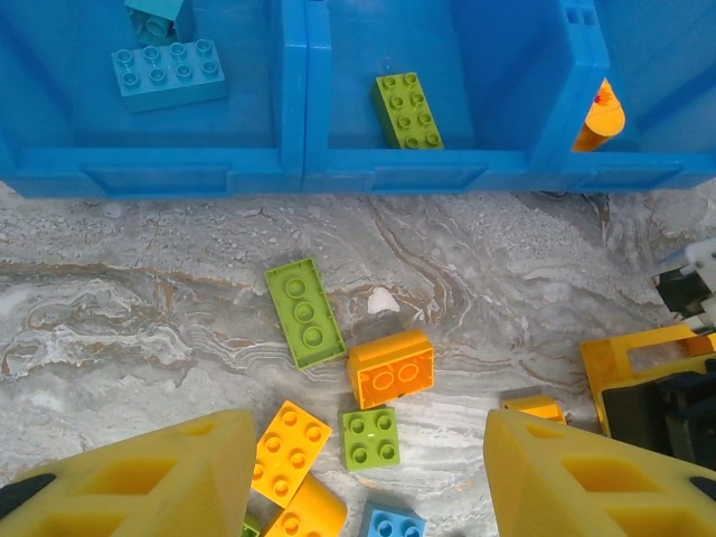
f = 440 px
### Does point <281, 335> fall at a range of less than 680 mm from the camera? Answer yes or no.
yes

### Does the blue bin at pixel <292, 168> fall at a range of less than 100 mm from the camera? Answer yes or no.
no

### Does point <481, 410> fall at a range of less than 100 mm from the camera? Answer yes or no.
no

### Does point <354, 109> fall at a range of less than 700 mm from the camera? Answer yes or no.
yes

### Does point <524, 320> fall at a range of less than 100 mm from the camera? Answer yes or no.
no

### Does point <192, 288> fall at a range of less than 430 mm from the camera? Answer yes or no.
yes

